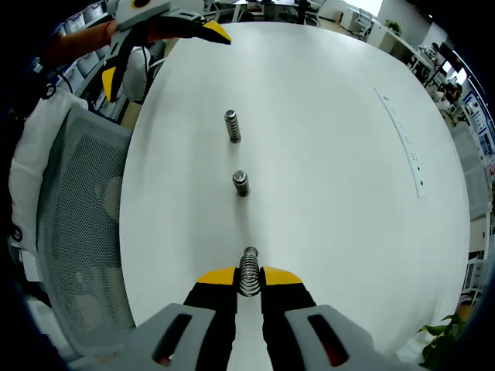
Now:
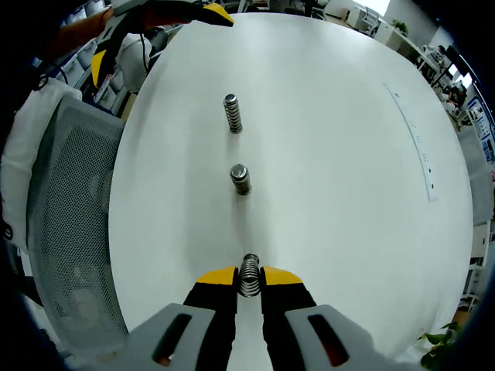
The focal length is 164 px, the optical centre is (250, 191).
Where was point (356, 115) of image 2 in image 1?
[346, 120]
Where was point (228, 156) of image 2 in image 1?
[229, 163]
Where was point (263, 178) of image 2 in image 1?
[260, 181]
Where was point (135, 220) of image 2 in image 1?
[145, 222]
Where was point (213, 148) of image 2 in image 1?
[215, 156]
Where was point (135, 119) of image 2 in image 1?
[141, 129]
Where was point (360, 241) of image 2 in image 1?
[351, 236]
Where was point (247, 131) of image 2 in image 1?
[245, 140]
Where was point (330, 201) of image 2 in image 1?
[321, 200]
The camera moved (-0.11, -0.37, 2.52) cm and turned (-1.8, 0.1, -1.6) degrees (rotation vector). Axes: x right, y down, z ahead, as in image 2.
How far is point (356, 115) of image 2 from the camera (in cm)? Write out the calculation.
Match in image 1: (346, 120)
Lens distortion: too large to triangulate
Depth ≈ 20.4 cm
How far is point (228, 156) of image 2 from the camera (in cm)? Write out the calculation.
Match in image 1: (229, 163)
Lens distortion: small
Corrected for the turn = (229, 163) rotated by (1.8, -0.1, 1.6) degrees = (229, 157)
Disparity in x = 229 − 228 = 1 px, too small to triangulate
Depth ≈ 19.3 cm
